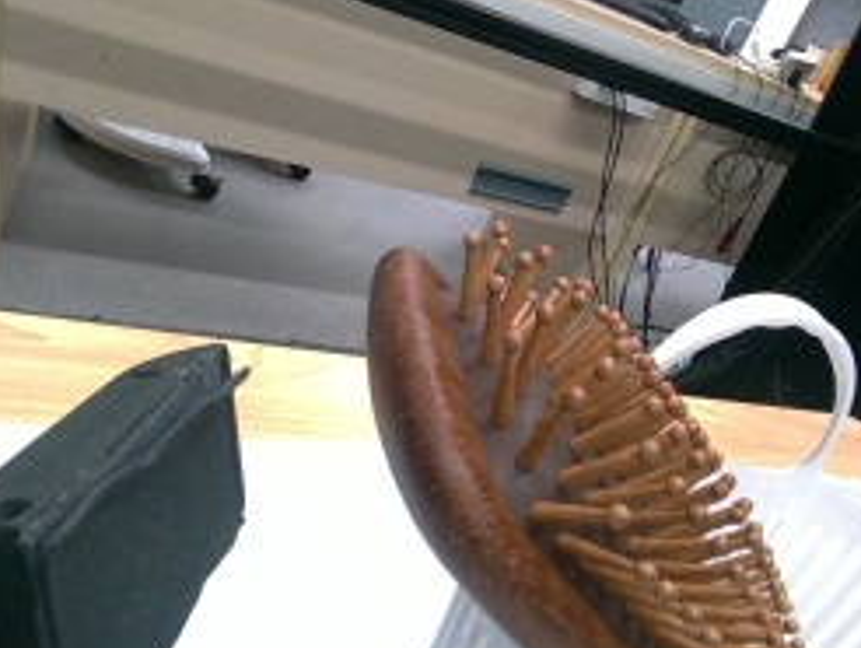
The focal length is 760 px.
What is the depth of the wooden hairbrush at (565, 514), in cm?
10.8
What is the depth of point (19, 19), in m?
1.083
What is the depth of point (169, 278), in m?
1.462
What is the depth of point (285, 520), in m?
0.283
